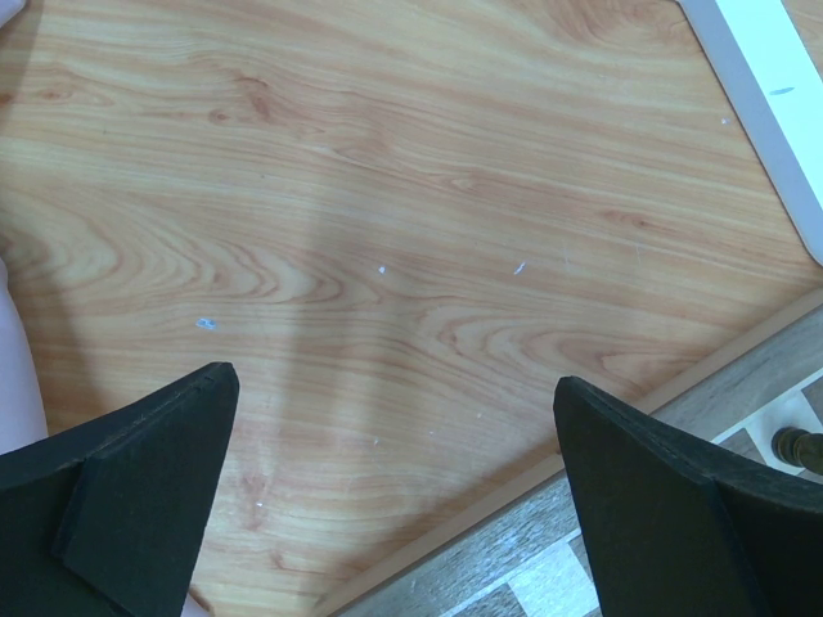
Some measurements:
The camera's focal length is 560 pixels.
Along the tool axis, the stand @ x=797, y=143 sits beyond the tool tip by 0.141 m.
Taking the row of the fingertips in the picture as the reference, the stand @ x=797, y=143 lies above it.
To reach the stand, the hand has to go right.
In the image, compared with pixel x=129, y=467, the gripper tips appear higher.
